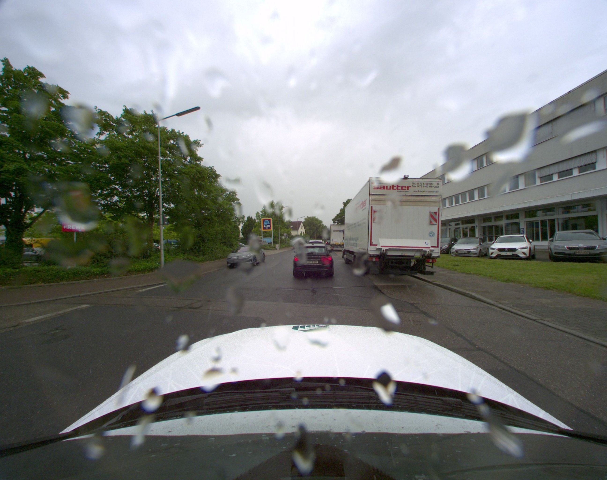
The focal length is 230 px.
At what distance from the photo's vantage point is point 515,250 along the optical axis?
40.8 ft

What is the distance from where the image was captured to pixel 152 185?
1295cm

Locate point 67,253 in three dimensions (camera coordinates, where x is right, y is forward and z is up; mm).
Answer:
(-12124, 11450, -739)

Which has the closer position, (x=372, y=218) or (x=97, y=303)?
(x=97, y=303)

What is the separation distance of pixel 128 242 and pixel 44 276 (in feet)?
11.1

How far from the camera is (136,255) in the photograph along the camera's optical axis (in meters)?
12.5

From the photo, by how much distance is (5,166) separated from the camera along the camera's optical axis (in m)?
8.59

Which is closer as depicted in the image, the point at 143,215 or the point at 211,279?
the point at 211,279

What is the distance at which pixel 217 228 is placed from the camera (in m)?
19.6

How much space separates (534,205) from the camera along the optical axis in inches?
746

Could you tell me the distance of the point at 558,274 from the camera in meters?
7.61

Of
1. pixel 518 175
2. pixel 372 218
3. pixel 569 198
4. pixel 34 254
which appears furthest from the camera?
pixel 518 175

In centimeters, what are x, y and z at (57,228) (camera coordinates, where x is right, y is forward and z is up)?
(-2852, 2593, 116)

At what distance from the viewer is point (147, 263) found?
12.4 m

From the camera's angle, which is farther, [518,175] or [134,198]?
[518,175]

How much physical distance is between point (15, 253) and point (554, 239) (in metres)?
27.0

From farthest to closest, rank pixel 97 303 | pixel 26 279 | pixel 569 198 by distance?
1. pixel 569 198
2. pixel 26 279
3. pixel 97 303

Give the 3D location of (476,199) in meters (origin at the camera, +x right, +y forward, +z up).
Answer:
(21.05, 28.39, 4.83)

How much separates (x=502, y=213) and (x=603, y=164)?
8.81 metres

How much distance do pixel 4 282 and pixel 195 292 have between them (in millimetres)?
8031

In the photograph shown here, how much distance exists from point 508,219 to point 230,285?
28.9 metres

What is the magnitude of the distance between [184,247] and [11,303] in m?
11.4

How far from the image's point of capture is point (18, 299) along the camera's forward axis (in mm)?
6987
